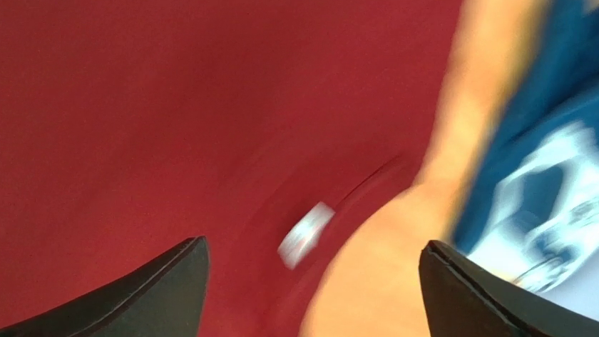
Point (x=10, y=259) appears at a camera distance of 8.3 inches.
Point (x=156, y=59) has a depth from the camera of 8.5 inches.
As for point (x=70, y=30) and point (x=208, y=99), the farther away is point (x=208, y=99).
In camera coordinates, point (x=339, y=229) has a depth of 11.4 inches.
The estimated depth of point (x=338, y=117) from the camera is 10.5 inches.
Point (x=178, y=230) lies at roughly 9.6 inches from the camera.
